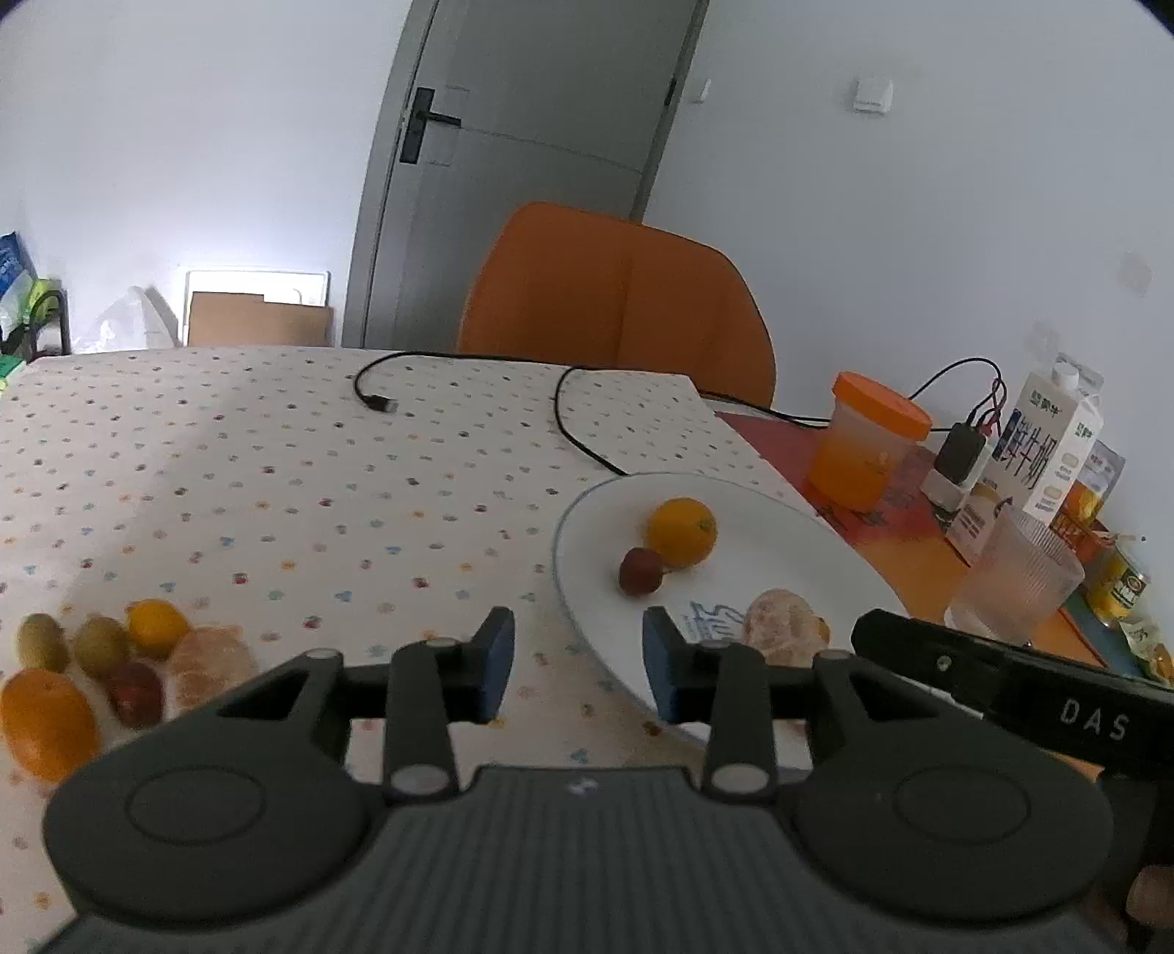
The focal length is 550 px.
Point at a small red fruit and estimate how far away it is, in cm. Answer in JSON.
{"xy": [640, 571], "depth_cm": 26.3}
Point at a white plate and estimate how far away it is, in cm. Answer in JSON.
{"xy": [778, 514], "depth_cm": 33.1}
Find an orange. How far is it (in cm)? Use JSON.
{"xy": [681, 530], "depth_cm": 28.7}
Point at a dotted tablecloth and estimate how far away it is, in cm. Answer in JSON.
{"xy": [294, 478], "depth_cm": 28.3}
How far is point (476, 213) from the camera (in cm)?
144.2
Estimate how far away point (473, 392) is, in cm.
43.7
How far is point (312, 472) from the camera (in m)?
0.293
